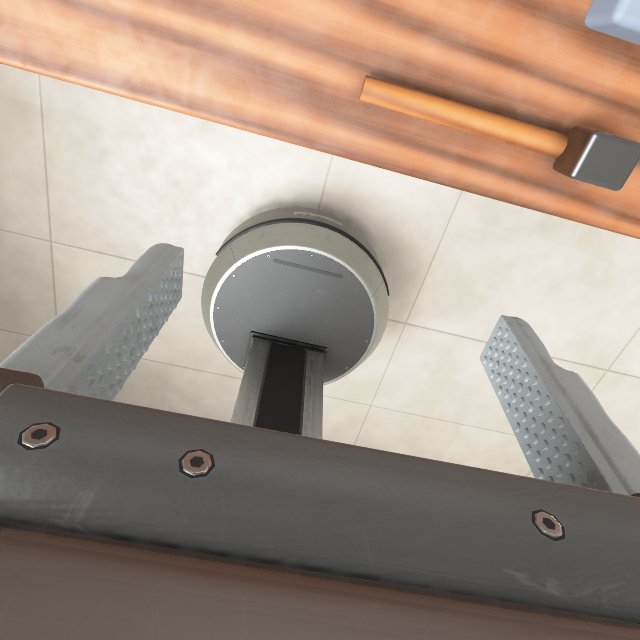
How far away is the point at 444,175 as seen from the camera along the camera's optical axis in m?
0.536

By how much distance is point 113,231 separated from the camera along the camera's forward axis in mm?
1352

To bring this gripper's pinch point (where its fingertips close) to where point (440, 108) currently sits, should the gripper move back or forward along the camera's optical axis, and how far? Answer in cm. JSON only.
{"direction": "forward", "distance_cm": 32.3}

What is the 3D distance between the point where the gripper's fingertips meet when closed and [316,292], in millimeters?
1019

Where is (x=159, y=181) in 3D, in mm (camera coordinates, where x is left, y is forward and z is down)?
(475, 1271, -410)

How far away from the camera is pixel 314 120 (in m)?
0.506

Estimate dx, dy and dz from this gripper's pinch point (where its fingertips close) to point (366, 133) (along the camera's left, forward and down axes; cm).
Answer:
(-4.8, 36.0, -21.8)

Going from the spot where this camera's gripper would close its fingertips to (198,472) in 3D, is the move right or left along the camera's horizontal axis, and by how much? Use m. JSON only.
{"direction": "left", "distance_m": 0.023}

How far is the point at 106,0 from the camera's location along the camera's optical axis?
0.449 m

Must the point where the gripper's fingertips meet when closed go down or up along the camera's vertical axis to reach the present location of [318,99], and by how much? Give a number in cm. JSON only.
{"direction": "up", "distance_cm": 24.9}

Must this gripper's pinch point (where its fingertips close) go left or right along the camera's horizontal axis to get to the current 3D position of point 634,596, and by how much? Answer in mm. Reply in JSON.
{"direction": "right", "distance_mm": 33}

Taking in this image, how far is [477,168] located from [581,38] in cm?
16.0

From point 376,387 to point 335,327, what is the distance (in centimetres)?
53.1

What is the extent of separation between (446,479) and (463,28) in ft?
1.751

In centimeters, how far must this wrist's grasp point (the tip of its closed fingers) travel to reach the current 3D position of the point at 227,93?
44.0

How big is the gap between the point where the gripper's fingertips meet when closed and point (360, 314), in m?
1.056

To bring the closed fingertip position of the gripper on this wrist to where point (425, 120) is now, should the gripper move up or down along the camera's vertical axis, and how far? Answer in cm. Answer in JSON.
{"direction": "up", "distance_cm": 22.9}

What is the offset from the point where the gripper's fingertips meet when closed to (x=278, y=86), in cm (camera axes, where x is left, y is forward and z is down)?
(5.4, 33.6, -26.1)

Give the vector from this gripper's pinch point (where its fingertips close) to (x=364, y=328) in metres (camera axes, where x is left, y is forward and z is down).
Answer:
(-0.120, 1.074, 0.029)

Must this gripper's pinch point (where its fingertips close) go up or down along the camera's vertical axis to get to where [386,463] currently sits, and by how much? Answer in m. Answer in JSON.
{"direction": "down", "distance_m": 0.027}
